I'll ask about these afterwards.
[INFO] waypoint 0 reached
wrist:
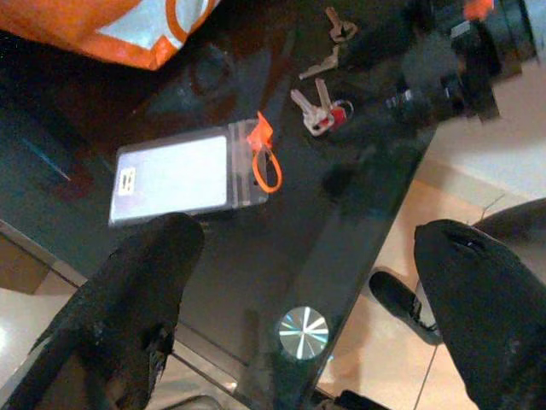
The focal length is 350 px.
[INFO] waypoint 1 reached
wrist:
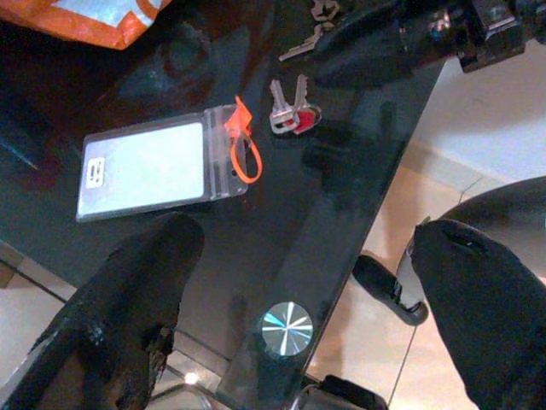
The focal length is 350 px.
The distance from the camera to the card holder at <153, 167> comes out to 22 centimetres.
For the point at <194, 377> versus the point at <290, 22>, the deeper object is the point at <290, 22>.
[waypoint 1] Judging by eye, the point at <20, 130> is 25 centimetres from the camera.
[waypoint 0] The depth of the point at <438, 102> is 18 centimetres.
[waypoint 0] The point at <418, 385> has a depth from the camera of 71 centimetres.
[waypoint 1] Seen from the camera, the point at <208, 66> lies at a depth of 27 centimetres.
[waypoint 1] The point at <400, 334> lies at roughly 75 centimetres from the camera.
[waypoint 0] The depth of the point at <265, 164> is 23 centimetres.
